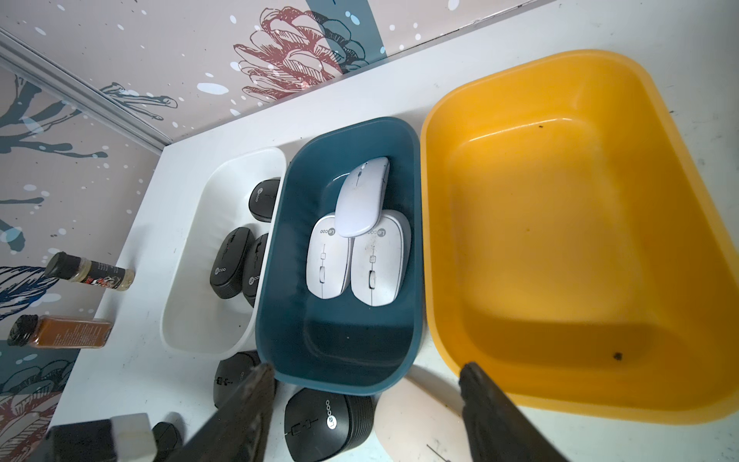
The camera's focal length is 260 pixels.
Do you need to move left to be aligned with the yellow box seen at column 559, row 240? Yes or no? No.
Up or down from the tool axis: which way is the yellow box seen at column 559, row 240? Down.
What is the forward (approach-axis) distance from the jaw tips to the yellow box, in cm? 13.8 centimeters.
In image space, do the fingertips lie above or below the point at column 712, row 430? Above.
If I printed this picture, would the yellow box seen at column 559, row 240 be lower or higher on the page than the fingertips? Higher.
